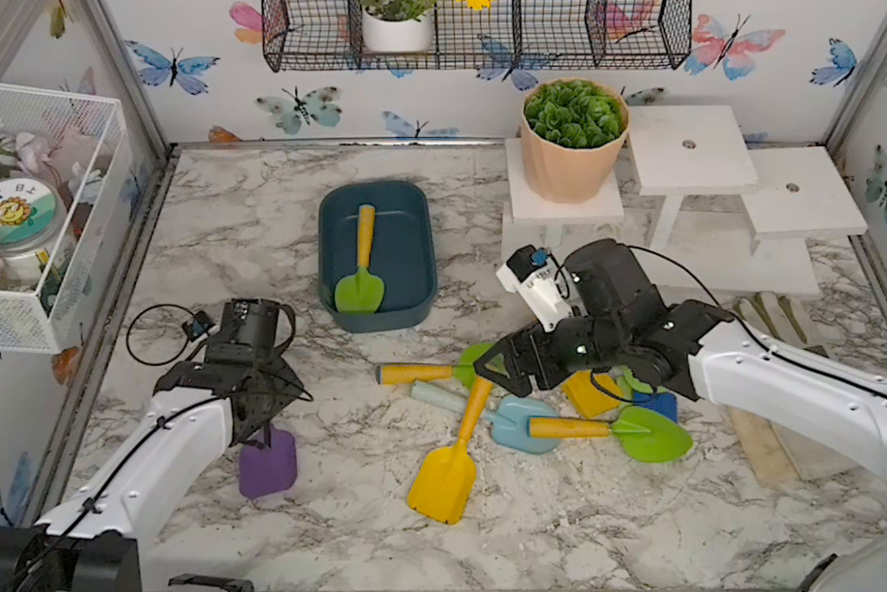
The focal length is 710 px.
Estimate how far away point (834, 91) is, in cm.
117.5
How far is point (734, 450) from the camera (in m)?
0.90
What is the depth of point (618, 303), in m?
0.67
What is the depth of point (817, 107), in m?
1.19
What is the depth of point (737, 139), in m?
0.93
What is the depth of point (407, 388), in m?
0.93
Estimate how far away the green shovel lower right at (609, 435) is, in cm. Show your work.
Endpoints: (530, 435), (688, 435)
Real size ≈ 20.8 cm
Size in pixels = 688 - 530 = 158 px
Distance = focal length · real size / size in pixels = 710 · 20.8 / 158 = 93.5 cm
